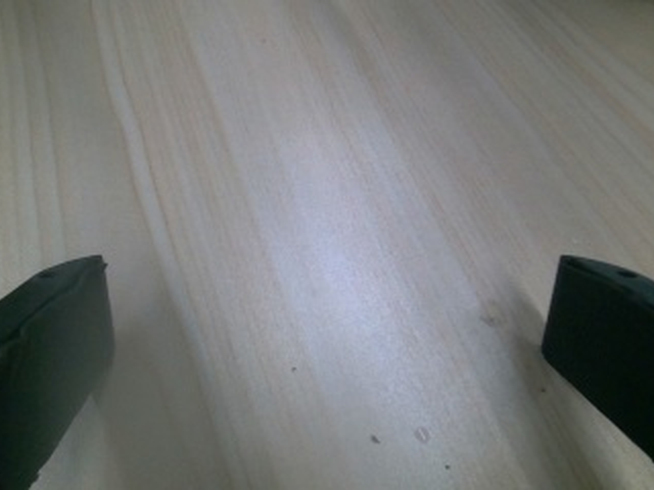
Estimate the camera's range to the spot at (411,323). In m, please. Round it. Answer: 0.10 m
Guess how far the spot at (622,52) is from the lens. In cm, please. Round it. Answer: 15 cm
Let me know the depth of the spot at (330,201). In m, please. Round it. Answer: 0.11 m
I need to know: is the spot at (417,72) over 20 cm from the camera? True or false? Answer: false
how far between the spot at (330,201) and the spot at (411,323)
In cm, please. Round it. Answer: 4 cm
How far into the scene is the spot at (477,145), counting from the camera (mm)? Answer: 124 mm
